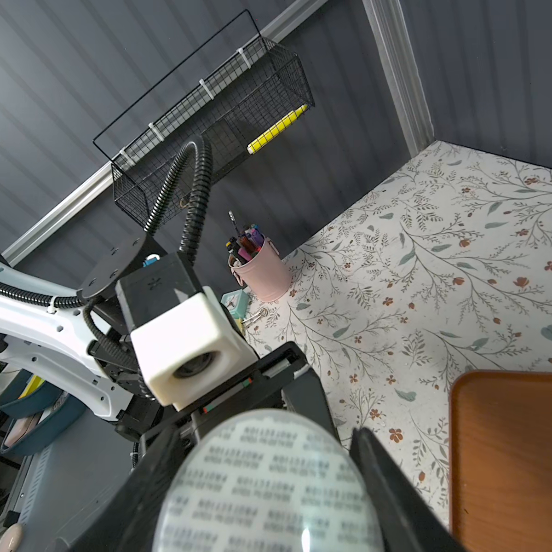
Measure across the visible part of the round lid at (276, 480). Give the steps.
True size: about 4.3 cm
Edge pixels: (173, 480), (361, 480)
Apparent size = 361 - 173 = 188 px
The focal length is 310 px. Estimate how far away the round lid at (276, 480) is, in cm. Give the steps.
Distance = focal length * true size / apparent size = 310 * 4.3 / 188 = 7.1 cm
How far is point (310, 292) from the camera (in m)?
0.634
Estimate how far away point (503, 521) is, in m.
0.286
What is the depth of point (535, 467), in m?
0.296
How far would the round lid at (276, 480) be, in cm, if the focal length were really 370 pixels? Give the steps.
Distance = focal length * true size / apparent size = 370 * 4.3 / 188 = 8.5 cm
